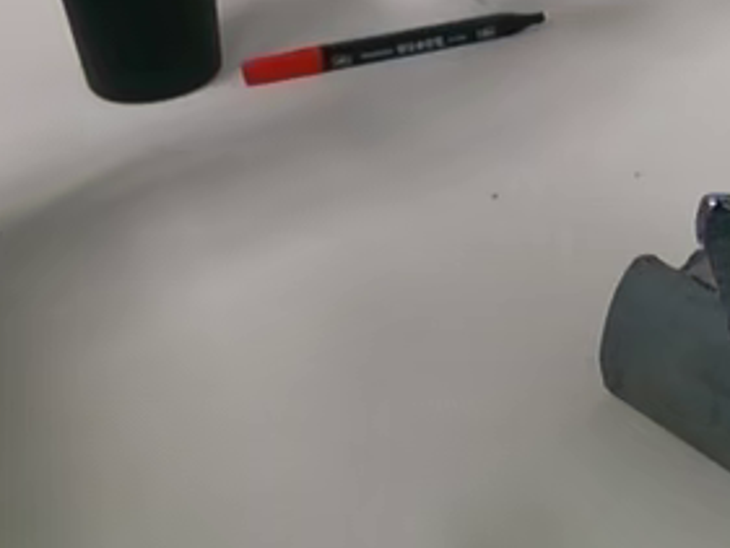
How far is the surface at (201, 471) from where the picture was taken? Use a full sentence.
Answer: From the viewpoint of this photo, the surface at (201, 471) is 237 mm away.
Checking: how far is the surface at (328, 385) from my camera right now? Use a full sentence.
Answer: The camera sees the surface at (328, 385) at a depth of 257 mm.
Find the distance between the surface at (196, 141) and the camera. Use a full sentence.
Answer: The camera sees the surface at (196, 141) at a depth of 373 mm.
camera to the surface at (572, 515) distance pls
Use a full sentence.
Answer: The distance between the lens and the surface at (572, 515) is 219 mm.
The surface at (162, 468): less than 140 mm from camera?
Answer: No.
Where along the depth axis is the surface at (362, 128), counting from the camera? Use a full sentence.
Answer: The z-distance from the camera to the surface at (362, 128) is 369 mm.
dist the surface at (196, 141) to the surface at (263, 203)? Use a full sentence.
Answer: The distance of the surface at (196, 141) from the surface at (263, 203) is about 56 mm.
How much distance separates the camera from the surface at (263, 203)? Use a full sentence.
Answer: Along the camera's viewing axis, the surface at (263, 203) is 333 mm out.
